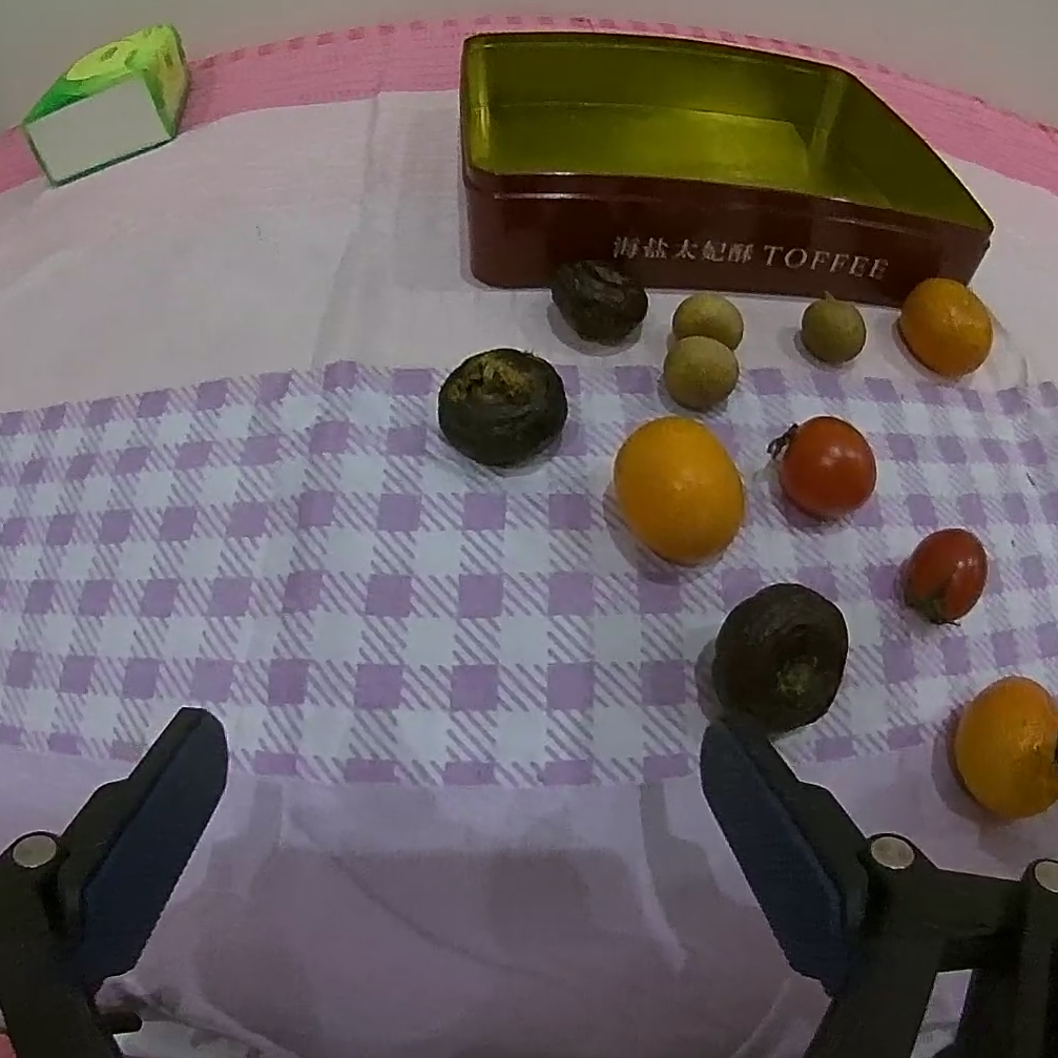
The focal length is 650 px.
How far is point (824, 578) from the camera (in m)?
0.173
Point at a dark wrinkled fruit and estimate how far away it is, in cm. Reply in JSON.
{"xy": [502, 410], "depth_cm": 18.2}
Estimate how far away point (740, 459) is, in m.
0.194
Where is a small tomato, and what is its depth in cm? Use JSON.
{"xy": [946, 571], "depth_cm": 14.8}
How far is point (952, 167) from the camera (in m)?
0.297
